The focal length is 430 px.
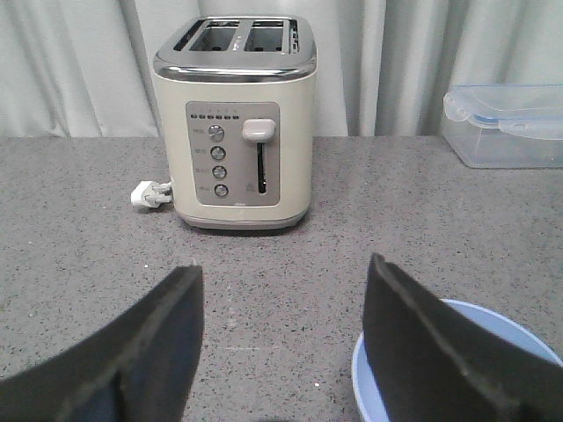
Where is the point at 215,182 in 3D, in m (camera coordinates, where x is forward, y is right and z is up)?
(0.420, -0.065, 0.009)

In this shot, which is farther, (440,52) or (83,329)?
(440,52)

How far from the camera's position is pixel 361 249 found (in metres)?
0.447

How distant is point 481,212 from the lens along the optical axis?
0.502m

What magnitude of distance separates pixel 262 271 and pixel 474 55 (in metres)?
0.455

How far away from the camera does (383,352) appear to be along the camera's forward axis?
103mm

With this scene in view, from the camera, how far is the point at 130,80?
0.627 metres

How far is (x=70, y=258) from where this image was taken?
1.426ft

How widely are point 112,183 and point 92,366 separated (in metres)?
0.524

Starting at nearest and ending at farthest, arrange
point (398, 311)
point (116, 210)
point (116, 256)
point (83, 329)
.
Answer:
1. point (398, 311)
2. point (83, 329)
3. point (116, 256)
4. point (116, 210)

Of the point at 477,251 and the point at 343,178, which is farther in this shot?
the point at 343,178

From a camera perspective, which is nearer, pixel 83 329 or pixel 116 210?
pixel 83 329

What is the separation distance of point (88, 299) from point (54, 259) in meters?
0.075

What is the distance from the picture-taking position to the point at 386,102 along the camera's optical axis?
0.676 m

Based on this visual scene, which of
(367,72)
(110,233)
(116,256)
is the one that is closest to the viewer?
(116,256)

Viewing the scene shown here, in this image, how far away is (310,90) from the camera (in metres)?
0.390

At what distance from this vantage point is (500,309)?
1.248ft

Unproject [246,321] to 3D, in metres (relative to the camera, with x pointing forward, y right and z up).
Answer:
(0.369, -0.030, -0.111)

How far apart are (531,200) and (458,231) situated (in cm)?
12.2

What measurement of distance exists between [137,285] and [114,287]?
0.020 m

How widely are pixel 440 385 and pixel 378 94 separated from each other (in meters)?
0.625

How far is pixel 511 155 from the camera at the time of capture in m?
0.567

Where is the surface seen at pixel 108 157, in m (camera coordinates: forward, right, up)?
(0.614, -0.246, 0.048)
